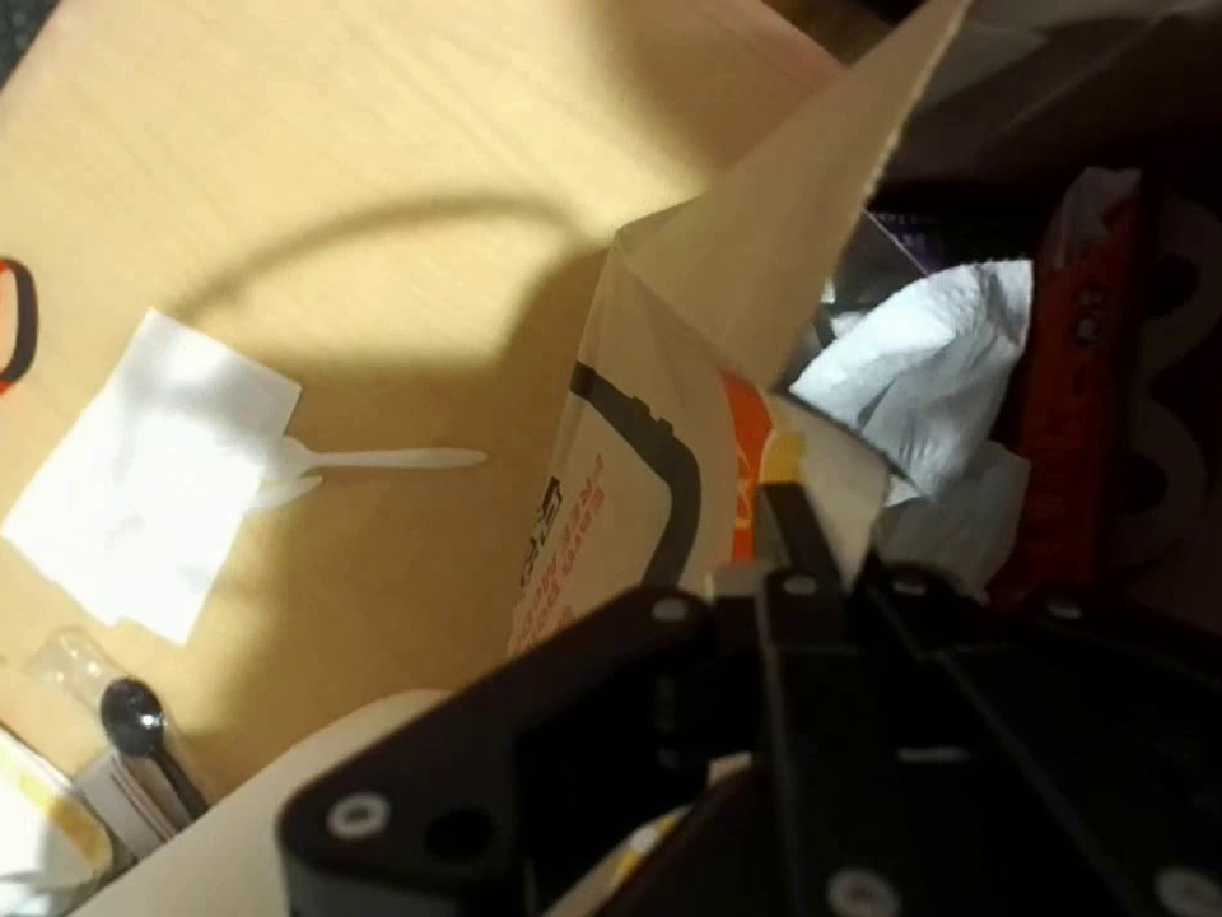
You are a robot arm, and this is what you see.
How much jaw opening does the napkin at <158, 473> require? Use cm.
About 11.4 centimeters.

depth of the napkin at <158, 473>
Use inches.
Estimated at 21.2 inches.

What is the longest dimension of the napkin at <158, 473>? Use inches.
Probably 6.9 inches.

